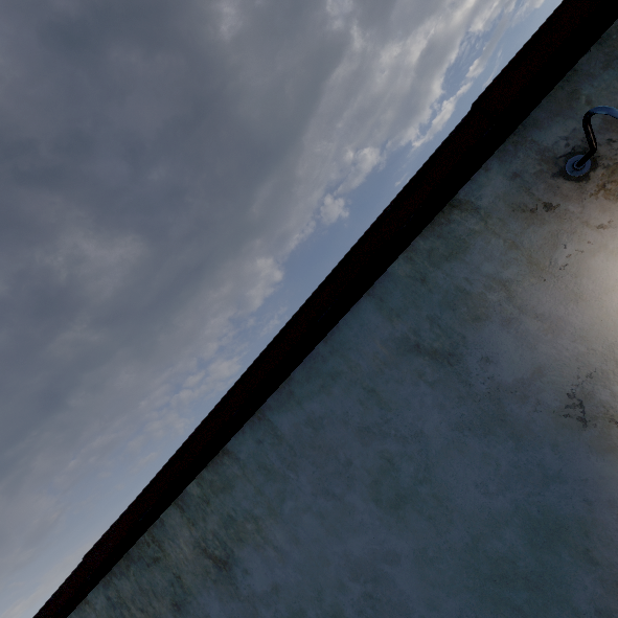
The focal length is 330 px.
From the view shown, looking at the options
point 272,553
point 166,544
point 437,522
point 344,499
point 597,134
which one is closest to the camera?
point 597,134

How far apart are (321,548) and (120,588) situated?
2.26 metres

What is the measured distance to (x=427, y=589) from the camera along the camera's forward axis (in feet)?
7.17

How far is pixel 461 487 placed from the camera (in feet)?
6.92

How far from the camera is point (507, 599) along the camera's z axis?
2.03 metres

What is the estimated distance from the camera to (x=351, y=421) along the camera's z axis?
2.35 m

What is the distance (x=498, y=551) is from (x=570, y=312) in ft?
4.95

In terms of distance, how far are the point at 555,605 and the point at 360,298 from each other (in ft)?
7.03

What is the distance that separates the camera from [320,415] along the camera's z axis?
243 centimetres

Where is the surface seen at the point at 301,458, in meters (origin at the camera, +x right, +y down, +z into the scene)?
(-0.05, 1.13, 2.49)

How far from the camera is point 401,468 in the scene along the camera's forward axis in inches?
88.0

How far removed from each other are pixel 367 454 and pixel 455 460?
0.56m

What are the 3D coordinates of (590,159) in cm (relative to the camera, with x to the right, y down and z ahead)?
(153, -81, 188)

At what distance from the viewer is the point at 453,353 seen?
2.12m

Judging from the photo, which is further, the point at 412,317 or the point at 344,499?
the point at 344,499

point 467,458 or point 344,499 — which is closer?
point 467,458

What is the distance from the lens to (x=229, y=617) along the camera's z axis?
2.72 metres

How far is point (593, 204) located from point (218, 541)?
11.6ft

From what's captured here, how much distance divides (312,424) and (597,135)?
2435 mm

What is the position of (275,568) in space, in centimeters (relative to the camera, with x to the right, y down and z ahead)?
(-26, 204, 257)

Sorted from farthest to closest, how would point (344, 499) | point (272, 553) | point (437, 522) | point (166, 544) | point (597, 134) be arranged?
point (166, 544)
point (272, 553)
point (344, 499)
point (437, 522)
point (597, 134)

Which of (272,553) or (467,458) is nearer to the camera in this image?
(467,458)

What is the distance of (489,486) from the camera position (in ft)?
6.75
